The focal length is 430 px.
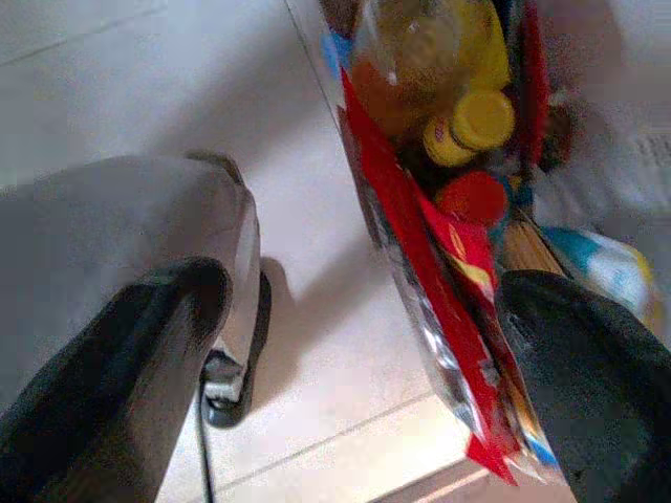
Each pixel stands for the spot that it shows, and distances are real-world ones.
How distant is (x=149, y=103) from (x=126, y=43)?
79 millimetres

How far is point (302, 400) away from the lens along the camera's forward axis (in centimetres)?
58.3

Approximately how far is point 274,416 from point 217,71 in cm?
46.6

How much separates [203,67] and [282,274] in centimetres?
28.8

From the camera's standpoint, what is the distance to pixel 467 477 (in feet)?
1.785

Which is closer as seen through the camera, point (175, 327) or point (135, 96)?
point (175, 327)

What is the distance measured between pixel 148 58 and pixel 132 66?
2.3cm

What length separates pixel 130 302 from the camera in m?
0.073

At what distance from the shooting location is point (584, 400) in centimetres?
7.1

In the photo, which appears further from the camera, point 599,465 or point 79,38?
point 79,38

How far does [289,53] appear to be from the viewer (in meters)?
0.552

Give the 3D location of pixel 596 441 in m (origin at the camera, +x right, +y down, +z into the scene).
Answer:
(0.043, 0.032, 0.069)

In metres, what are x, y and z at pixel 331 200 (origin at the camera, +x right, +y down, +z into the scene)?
(-0.006, -0.062, 0.569)

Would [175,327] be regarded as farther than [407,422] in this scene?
No

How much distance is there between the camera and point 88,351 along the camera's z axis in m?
0.064

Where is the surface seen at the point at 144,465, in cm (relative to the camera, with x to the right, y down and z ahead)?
(-3.0, 3.5, 6.7)

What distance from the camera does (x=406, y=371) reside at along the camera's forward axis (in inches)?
23.05

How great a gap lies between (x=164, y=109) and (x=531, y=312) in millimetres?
564

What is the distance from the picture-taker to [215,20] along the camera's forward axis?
543mm

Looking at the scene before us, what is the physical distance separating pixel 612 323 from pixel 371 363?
535mm

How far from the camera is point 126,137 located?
0.548 metres
